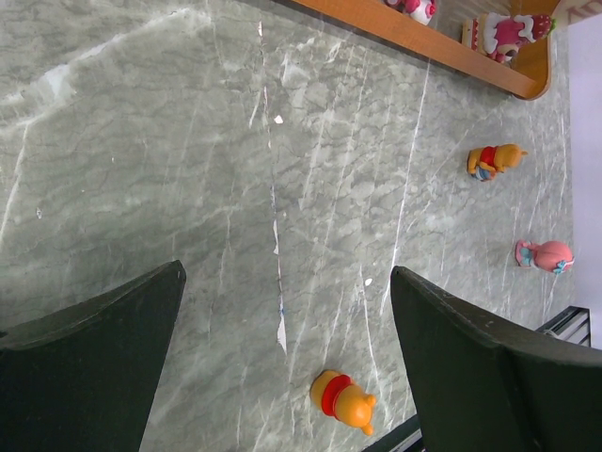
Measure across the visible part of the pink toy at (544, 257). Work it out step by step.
Real size ≈ 3.2 cm
Opposite edges: (544, 243), (544, 269)
Size in pixels = 269 - 243 = 26 px
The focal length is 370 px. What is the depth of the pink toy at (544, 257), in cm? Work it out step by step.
Depth = focal length × real size / size in pixels = 370 × 3.2 / 26 = 45.5 cm
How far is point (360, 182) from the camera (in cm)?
28.7
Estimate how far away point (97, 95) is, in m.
0.174
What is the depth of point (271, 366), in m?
0.237
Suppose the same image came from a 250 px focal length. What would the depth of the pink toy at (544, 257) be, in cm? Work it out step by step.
Depth = focal length × real size / size in pixels = 250 × 3.2 / 26 = 30.8 cm
